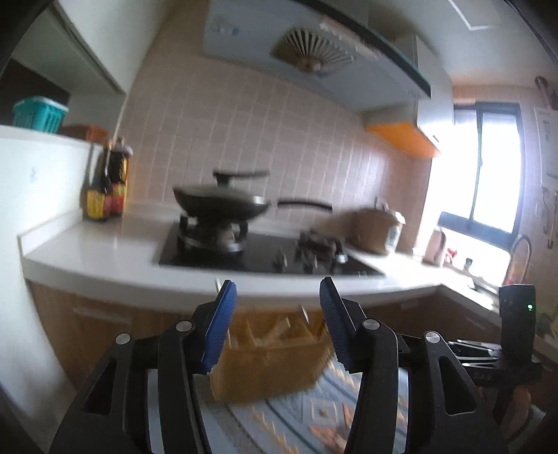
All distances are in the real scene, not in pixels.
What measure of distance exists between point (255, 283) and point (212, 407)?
27.8 cm

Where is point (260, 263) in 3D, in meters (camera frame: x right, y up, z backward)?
(-0.049, -0.088, -0.579)

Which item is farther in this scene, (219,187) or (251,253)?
(251,253)

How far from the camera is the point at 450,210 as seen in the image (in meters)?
1.26

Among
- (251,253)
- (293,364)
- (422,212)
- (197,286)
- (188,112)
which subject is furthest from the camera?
(422,212)

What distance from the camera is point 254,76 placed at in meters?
0.82

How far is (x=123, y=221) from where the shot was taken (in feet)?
1.98

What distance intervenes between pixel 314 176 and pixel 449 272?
3.542 feet

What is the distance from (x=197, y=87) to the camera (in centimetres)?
73.9

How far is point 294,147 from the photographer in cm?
98.9

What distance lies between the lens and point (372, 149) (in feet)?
3.85

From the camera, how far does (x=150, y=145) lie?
73.8 centimetres

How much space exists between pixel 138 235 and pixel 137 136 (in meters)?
0.49

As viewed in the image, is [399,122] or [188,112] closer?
[188,112]

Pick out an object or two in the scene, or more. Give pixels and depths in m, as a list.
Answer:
- lidded black wok (223, 203): 0.540 m
- white kitchen counter (105, 251): 0.375 m
- tan slotted utensil basket (270, 353): 0.235 m

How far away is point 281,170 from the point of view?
3.269 ft

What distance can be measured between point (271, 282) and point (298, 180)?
0.68 m

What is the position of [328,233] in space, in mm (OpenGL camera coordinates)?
(283, -13, -1196)
